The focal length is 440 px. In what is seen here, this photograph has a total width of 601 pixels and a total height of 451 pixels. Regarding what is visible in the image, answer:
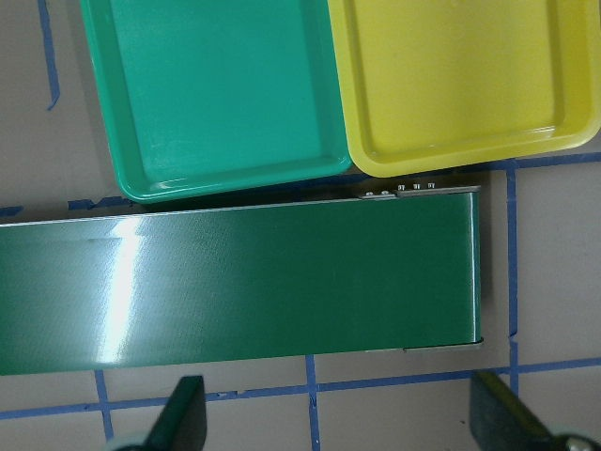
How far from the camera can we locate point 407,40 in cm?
45.3

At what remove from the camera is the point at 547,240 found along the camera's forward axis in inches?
19.11

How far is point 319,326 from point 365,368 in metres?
0.121

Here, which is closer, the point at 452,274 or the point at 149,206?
the point at 452,274

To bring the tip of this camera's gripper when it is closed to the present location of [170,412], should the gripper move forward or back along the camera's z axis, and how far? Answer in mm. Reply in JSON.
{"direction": "back", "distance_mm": 40}

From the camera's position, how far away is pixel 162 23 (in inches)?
17.71

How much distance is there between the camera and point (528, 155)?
47.2 centimetres

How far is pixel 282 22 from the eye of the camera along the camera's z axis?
0.450 m

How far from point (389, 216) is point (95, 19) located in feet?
1.149

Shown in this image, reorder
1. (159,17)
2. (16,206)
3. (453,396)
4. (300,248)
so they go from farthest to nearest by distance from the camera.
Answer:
(453,396) > (16,206) > (159,17) > (300,248)

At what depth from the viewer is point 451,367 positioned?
1.659 ft

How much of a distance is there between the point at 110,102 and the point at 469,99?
372 mm

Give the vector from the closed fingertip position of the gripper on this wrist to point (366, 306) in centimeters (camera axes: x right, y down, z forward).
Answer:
(5.0, 2.1, 26.0)

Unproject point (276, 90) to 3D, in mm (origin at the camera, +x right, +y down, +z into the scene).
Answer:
(-27, -142, 460)

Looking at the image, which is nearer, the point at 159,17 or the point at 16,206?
the point at 159,17

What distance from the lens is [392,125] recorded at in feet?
1.528

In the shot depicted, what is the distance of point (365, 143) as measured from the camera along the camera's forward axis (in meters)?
0.453

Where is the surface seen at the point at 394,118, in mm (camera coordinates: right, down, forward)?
(98, -114, 465)

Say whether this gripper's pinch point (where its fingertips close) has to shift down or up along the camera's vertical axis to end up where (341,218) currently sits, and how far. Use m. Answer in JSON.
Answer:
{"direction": "up", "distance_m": 0.064}

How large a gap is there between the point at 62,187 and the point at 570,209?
0.558 meters

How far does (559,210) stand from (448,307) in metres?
0.182

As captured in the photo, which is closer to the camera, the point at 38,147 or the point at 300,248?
the point at 300,248

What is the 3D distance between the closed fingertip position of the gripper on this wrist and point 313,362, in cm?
35.8

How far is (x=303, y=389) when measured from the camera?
0.509m

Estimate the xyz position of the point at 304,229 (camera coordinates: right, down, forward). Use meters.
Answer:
(0.002, 0.004, 0.410)

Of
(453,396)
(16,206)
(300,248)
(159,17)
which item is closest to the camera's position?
(300,248)

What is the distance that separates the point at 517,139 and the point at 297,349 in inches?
12.36
